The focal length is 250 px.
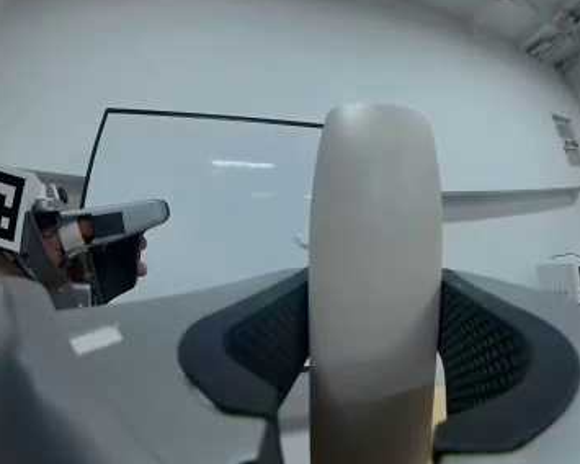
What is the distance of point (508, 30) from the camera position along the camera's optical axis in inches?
46.19

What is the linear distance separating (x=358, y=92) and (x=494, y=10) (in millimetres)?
1783

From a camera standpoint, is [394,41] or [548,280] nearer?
[548,280]

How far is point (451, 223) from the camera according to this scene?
1.256 m

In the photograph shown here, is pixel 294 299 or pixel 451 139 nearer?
pixel 294 299

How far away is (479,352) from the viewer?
0.202 feet

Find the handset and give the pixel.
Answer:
[373, 283]

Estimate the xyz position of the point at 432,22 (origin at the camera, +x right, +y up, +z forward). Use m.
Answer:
(1.020, 1.646, 1.249)

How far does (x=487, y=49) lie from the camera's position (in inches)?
49.44

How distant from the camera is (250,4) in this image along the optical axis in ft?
3.834

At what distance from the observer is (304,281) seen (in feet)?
0.327

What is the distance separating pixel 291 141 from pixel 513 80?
207.2 centimetres

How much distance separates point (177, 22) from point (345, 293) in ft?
5.517

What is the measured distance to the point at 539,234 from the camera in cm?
124.8

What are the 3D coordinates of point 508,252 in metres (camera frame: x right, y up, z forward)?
(1.381, -0.234, 1.234)

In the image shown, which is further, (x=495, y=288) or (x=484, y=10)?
(x=484, y=10)

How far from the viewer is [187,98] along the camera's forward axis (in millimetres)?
1040

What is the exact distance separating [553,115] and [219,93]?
2.726m
